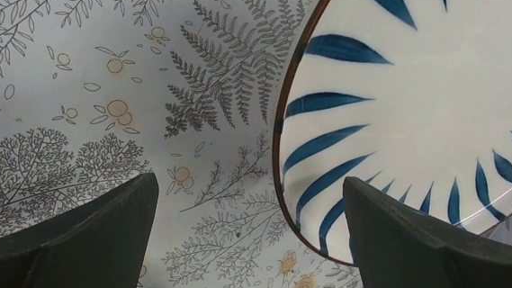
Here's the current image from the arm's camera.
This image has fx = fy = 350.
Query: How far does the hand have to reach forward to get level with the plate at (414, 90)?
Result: about 0.032 m
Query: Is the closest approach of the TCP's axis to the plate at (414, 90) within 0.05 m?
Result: no
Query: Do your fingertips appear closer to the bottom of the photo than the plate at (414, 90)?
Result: yes
